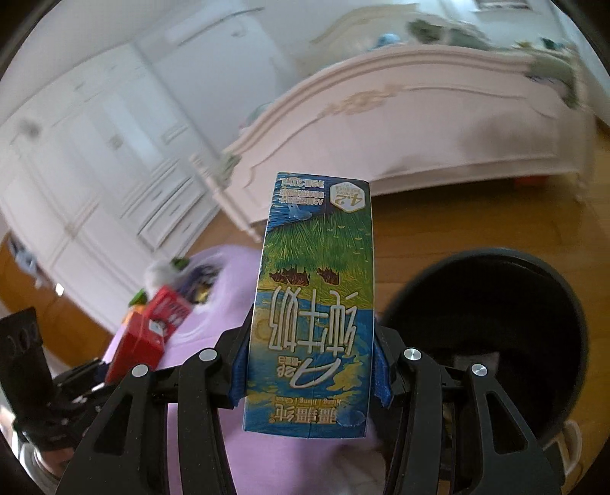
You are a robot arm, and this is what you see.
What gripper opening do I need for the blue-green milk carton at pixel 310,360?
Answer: Roughly 2.0 inches.
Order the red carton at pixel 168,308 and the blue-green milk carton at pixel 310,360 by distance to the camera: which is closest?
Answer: The blue-green milk carton, I think.
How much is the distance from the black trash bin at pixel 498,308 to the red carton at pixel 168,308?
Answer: Roughly 20.1 inches in a straight line.
